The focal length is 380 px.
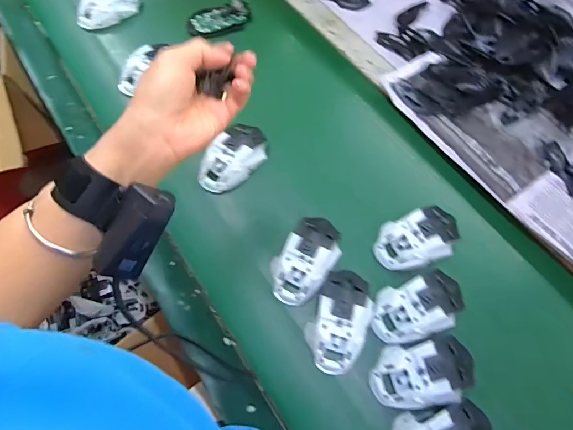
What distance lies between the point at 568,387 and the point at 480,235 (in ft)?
0.633

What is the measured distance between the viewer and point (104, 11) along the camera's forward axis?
0.652m

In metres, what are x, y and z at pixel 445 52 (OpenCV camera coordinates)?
(0.266, -0.273, 0.625)

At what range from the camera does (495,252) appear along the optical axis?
49.3 cm

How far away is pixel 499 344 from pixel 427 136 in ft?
0.972

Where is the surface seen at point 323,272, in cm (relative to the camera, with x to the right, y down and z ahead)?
(4.5, 7.0, 47.2)

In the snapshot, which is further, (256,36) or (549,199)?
(256,36)

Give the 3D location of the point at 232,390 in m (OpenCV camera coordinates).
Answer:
(-0.060, 0.195, 0.435)

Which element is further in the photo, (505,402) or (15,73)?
(15,73)

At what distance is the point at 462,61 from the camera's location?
1.987 feet

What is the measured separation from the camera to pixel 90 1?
64.3 cm

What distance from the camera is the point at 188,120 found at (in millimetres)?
302

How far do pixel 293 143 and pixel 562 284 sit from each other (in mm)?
418

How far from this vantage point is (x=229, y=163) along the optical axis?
52.7 cm

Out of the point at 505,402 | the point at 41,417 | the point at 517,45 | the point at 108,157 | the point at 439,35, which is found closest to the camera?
the point at 41,417

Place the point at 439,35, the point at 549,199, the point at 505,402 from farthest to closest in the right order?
the point at 439,35, the point at 549,199, the point at 505,402

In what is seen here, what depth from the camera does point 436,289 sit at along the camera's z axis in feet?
1.457

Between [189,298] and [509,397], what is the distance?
39.9cm

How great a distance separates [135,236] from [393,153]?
421 millimetres

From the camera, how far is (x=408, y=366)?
422 millimetres

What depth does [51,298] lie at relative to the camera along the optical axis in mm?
304

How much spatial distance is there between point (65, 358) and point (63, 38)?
65.3 centimetres

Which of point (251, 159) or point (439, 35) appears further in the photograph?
point (439, 35)
